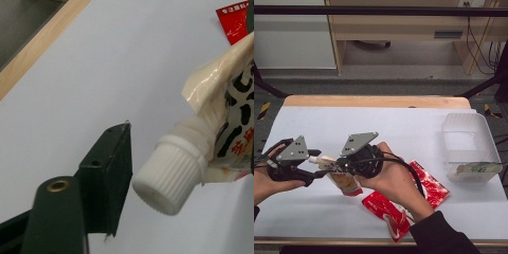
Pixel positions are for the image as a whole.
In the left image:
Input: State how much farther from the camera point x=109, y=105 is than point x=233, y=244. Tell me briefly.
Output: Relative to point x=233, y=244, point x=109, y=105 is further back by 0.129 m.
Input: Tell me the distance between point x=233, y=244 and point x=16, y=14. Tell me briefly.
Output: The real-world distance between point x=233, y=244 and point x=16, y=14 is approximately 2.026 m.
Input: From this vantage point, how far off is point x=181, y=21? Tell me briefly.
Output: Point x=181, y=21 is at a depth of 0.363 m.
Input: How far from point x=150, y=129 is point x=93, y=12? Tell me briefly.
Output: Point x=93, y=12 and point x=150, y=129 are 0.281 m apart.
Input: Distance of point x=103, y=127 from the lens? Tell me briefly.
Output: The estimated depth of point x=103, y=127 from the camera is 0.316 m.
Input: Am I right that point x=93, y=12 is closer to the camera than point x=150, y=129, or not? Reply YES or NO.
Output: NO.
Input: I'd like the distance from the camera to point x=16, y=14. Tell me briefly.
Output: Point x=16, y=14 lies at roughly 1.808 m from the camera.
